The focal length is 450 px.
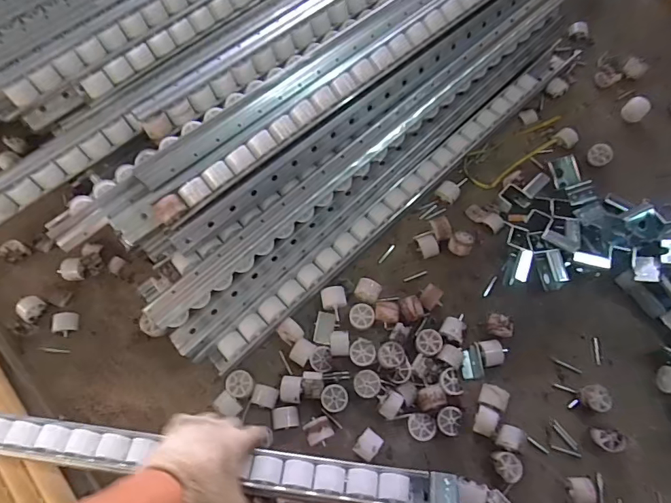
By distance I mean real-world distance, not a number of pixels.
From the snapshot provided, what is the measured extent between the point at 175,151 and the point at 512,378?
1.790ft

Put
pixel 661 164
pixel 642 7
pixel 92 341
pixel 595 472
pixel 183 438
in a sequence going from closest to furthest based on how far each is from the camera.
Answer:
pixel 183 438
pixel 595 472
pixel 92 341
pixel 661 164
pixel 642 7

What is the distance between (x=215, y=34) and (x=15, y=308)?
19.75 inches

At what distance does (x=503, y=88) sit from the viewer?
0.757 meters

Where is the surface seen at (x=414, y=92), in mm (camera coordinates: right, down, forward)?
(121, -244, 683)

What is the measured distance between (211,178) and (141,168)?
9.1 cm

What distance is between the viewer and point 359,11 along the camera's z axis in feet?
2.296

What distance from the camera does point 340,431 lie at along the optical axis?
1.957ft

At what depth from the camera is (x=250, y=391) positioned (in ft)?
1.969

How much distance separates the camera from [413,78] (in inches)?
27.24

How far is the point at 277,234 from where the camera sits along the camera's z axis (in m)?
0.610

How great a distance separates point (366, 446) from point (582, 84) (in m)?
0.734

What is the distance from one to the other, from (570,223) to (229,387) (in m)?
0.540

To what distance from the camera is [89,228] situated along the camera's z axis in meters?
0.593

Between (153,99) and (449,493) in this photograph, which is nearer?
(449,493)

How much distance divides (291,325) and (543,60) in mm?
667

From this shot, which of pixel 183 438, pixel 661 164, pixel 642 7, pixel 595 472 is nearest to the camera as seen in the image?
pixel 183 438

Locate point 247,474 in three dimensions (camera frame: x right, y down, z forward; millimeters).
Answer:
(-98, 249, 498)

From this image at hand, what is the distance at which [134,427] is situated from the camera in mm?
609

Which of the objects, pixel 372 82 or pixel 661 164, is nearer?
pixel 372 82

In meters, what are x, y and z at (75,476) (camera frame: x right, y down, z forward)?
(-0.337, 0.291, 0.578)

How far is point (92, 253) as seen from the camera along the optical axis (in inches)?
27.44
